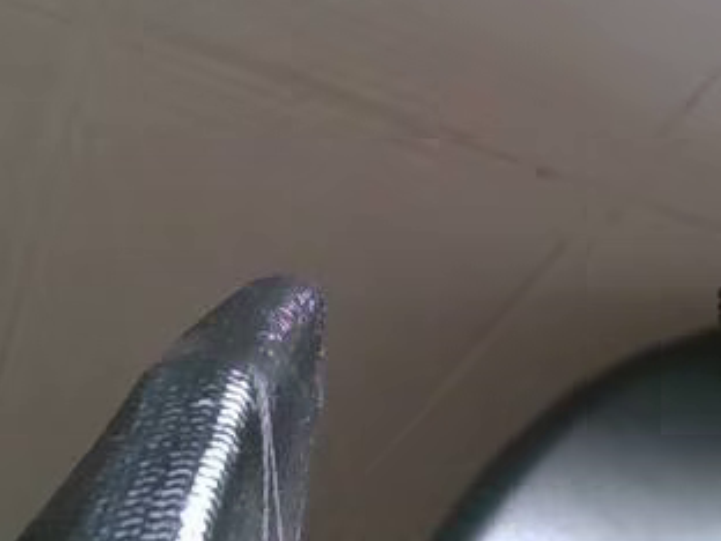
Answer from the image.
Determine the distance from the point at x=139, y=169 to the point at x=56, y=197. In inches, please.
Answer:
Approximately 1.3 in.
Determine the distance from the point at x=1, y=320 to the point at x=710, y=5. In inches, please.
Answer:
Approximately 11.2 in.
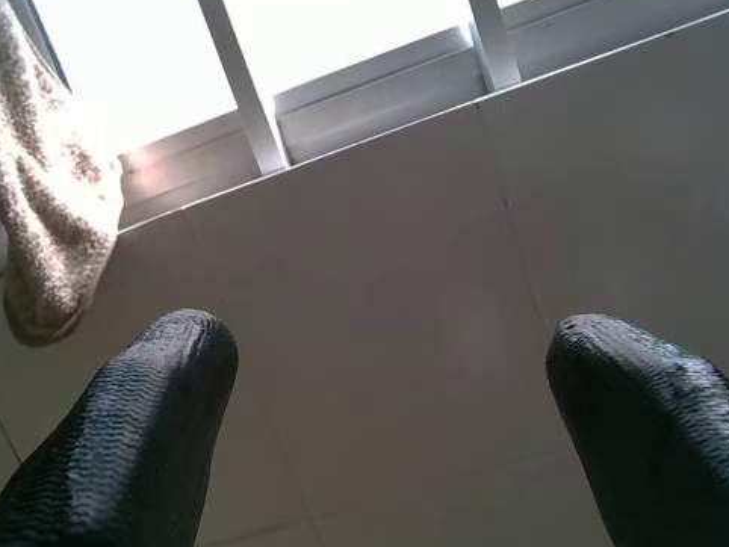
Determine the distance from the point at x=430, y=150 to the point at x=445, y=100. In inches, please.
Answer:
Approximately 3.6 in.
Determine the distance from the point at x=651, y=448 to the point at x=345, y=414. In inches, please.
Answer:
Approximately 13.9 in.
